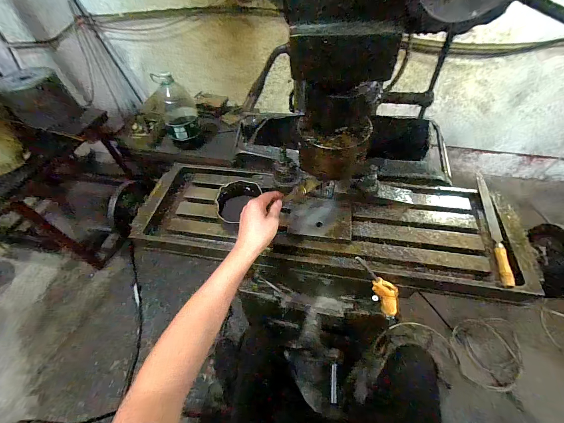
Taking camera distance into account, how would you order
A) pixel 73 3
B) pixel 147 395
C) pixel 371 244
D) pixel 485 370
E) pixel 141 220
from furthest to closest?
pixel 73 3 > pixel 485 370 > pixel 141 220 > pixel 371 244 > pixel 147 395

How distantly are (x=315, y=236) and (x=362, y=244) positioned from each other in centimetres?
9.6

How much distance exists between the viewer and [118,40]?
171.6 centimetres

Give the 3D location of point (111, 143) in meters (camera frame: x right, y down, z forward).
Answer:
(-0.965, -0.388, 1.484)

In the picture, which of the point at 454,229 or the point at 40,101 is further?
the point at 40,101

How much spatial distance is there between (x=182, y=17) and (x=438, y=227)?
1807mm

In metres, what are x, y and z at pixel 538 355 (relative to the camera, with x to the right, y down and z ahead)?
(1.117, 0.629, 1.140)

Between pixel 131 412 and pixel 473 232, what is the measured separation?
2.067ft

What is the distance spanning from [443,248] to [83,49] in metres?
2.279

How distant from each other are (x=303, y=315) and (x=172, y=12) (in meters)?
1.843

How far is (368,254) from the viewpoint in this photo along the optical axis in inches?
20.46

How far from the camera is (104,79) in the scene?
1.779m

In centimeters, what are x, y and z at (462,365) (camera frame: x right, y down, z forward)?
(79.4, 67.8, 115.3)

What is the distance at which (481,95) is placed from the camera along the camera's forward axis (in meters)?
1.446

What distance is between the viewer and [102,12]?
5.324ft

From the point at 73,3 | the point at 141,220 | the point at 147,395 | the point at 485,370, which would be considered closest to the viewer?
the point at 147,395

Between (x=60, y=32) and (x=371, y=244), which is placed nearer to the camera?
(x=371, y=244)

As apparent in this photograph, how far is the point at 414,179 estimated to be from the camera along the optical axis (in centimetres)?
61.4

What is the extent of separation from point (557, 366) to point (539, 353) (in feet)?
0.200

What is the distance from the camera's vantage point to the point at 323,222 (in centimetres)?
55.0

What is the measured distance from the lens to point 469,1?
0.741 ft

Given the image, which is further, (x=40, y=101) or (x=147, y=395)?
(x=40, y=101)

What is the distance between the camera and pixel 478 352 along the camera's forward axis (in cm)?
115.0
